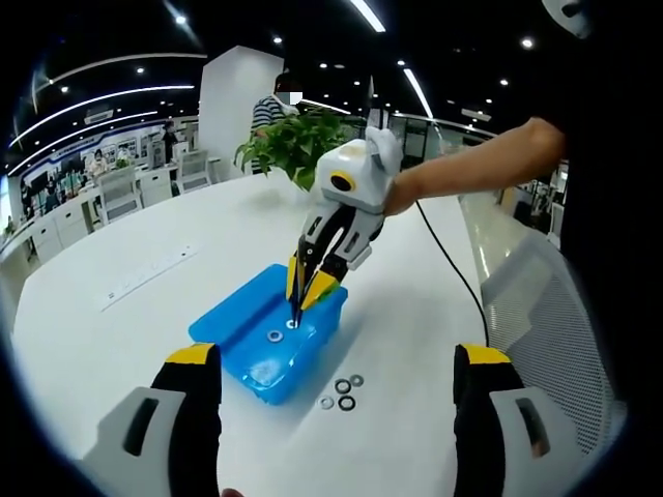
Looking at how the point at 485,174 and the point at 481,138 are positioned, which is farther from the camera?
the point at 481,138

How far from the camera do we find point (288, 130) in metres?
0.62

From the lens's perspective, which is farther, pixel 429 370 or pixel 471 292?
pixel 471 292

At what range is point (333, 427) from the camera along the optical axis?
160 mm

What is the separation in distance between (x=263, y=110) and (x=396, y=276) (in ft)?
4.89

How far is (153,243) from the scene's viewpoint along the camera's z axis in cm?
42.8

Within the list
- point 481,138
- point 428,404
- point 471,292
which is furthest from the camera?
point 481,138

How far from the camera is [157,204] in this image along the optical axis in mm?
731

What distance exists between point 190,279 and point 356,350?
1.030 ft

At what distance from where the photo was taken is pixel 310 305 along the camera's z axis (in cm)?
22.2

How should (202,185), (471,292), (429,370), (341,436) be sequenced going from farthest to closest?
(202,185) > (471,292) > (429,370) > (341,436)

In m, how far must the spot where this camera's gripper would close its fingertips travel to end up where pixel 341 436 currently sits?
0.12

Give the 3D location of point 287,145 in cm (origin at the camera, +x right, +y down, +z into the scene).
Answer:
(-14.9, -31.8, 60.7)

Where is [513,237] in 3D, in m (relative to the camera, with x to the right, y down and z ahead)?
(3.105, -0.205, 2.905)

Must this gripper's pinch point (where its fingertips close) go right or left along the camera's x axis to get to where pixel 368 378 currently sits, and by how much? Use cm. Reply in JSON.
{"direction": "right", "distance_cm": 3.3}

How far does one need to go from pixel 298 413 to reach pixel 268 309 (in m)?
0.16

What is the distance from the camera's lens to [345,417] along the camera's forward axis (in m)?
0.17

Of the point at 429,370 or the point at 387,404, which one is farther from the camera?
the point at 429,370

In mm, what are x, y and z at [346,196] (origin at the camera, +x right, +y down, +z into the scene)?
(11, -57, 228)

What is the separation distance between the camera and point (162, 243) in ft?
1.42

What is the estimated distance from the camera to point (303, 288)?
23.3 cm

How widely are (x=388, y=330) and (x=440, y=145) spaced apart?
632.4 cm

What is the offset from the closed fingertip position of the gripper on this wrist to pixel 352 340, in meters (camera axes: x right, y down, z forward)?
(0.018, 0.059, 0.150)

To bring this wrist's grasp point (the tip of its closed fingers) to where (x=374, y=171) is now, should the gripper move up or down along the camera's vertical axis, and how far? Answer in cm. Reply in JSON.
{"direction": "up", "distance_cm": 13.2}

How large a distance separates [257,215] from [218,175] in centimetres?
254.2

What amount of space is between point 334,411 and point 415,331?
160mm

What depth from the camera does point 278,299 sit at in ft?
1.03
